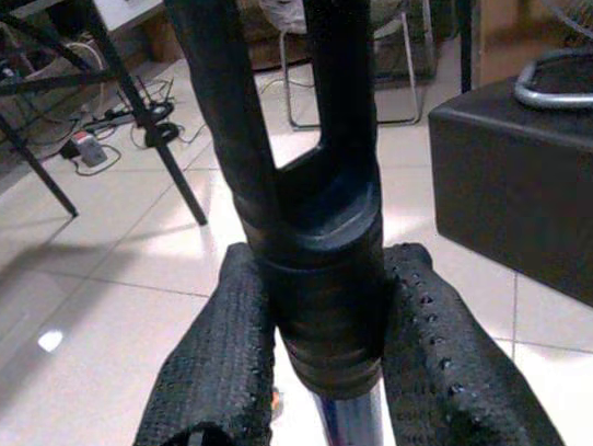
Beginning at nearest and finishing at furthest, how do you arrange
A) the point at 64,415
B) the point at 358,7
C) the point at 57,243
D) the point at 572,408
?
the point at 358,7 → the point at 572,408 → the point at 64,415 → the point at 57,243

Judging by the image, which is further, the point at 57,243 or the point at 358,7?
the point at 57,243

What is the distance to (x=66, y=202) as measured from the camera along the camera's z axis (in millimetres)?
1449

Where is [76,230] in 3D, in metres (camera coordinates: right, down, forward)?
(-0.701, 0.025, 1.412)

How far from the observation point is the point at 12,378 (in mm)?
987

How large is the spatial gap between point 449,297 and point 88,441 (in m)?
0.933

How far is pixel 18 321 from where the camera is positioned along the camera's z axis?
1.140m

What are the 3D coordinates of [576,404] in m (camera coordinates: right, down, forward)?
(0.414, 0.269, 0.647)

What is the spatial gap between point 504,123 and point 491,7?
0.452 m

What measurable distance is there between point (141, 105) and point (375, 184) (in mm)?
1052

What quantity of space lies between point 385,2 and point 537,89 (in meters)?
0.593

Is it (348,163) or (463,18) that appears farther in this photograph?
(463,18)

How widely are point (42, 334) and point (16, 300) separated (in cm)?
20.6

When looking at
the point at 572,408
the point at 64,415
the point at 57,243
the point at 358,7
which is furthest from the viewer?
the point at 57,243

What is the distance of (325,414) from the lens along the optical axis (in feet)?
0.368

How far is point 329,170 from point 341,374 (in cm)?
4.7

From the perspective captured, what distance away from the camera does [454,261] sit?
0.907 m

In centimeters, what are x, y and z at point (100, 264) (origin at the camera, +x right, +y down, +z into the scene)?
(-54.7, 11.7, 123.8)

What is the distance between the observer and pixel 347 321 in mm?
81

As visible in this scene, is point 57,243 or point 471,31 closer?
point 471,31

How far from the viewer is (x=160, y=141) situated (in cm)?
107.4

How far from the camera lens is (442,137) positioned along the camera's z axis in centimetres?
82.4

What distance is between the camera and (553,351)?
0.715 meters
